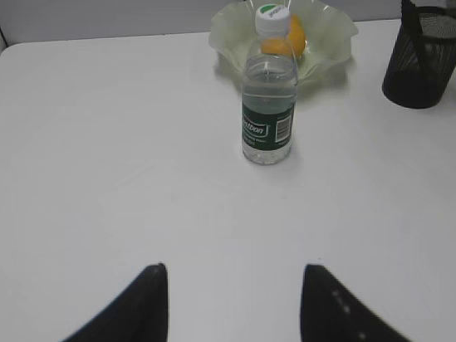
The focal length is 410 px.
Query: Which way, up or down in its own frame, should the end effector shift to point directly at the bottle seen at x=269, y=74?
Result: Up.
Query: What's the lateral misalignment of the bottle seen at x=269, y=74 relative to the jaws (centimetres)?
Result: Right by 3.9 cm.
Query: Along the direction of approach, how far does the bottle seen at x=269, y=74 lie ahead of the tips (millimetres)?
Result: 314 mm.
